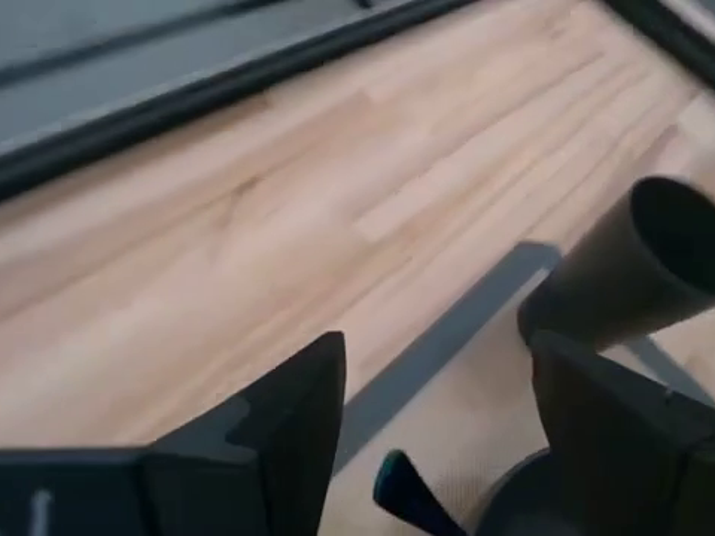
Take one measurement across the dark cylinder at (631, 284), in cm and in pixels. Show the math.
Actual span ≈ 6.8 cm
Edge pixels: (602, 218), (652, 330)
Apparent span = √((652 - 602)² + (330 - 218)²) = 123 px
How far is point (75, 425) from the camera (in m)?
0.24
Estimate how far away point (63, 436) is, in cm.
23.6
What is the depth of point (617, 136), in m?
0.50
